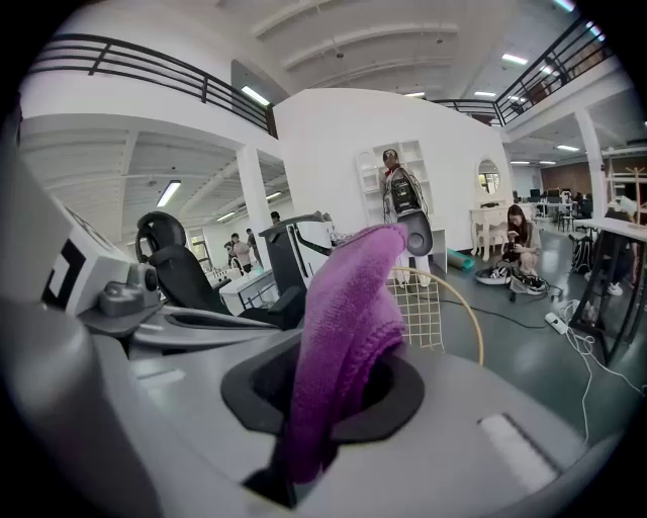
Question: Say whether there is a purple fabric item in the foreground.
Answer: Yes, there is.

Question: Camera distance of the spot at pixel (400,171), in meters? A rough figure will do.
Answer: 1.3 m

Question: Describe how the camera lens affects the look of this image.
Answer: The image has strong wide-angle fisheye distortion with dark corners.

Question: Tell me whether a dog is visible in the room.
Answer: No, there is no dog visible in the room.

